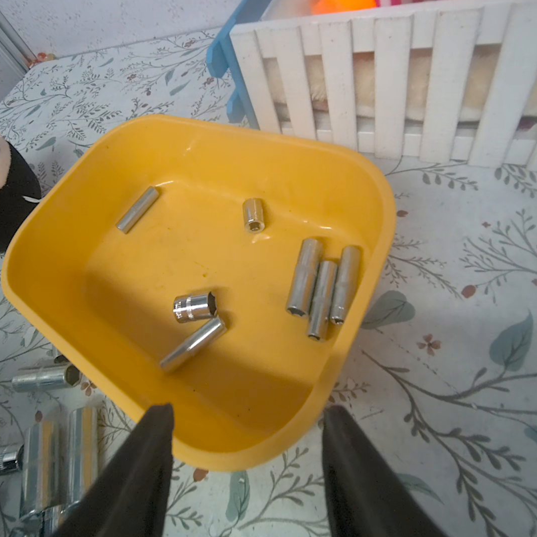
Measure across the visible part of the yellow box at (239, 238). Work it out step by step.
Physical span ≈ 16.9 cm
Edge pixels: (107, 395), (321, 143)
Span in the image = √((321 − 107)² + (395 − 143)²) = 331 px
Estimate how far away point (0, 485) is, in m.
0.224
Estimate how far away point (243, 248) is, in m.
0.257
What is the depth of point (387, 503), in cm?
6.2
